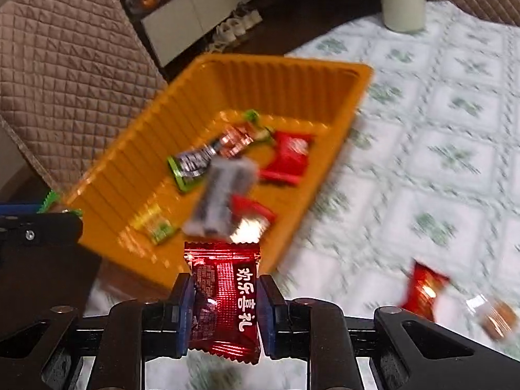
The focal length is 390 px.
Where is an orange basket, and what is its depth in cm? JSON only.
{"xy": [296, 96], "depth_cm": 40.6}
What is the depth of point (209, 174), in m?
0.378
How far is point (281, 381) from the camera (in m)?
0.241
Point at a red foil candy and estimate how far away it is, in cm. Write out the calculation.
Position in the image: (224, 271)
Edge pixels: (222, 242), (222, 356)
Apparent size = 356 - 242 = 114 px
True size: about 4.1 cm
Depth = focal length * true size / apparent size = 390 * 4.1 / 114 = 14.0 cm
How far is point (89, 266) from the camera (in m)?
1.423
